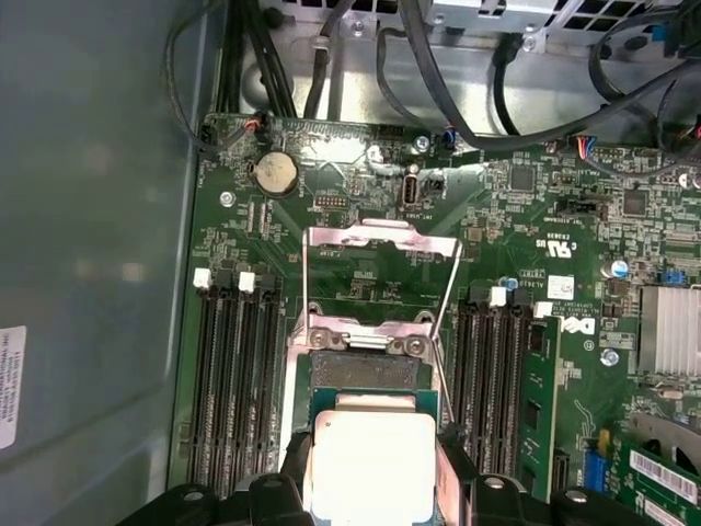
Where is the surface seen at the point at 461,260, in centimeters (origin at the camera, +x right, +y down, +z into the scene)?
(5.6, -0.4, 21.5)

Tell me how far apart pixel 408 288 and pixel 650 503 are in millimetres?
131

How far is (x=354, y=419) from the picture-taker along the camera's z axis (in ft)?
0.497

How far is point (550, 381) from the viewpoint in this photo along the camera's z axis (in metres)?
0.183

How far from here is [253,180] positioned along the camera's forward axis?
213 mm

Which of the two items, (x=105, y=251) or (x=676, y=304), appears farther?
(x=676, y=304)

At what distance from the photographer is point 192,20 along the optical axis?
189 millimetres

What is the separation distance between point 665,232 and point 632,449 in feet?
0.356

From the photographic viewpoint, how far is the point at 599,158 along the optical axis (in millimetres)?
219

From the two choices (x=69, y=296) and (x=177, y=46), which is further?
(x=177, y=46)

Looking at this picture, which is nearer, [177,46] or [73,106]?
[73,106]

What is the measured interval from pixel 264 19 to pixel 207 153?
0.273 ft

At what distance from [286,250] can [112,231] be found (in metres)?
0.084

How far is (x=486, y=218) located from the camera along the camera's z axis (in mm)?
217

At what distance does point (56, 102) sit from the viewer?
4.37 inches

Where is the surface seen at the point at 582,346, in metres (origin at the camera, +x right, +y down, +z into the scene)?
(0.116, 0.039, 0.214)

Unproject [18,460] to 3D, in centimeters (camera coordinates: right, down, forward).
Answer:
(-8.6, 5.0, 11.1)

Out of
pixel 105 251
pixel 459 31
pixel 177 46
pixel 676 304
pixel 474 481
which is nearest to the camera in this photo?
pixel 474 481

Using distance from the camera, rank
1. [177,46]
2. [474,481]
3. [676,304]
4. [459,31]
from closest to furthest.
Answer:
1. [474,481]
2. [177,46]
3. [676,304]
4. [459,31]

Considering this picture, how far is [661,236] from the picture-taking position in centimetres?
21.7

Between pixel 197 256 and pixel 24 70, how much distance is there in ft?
0.398

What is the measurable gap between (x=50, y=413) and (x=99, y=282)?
0.136ft

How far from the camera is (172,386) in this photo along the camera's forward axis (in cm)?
20.8
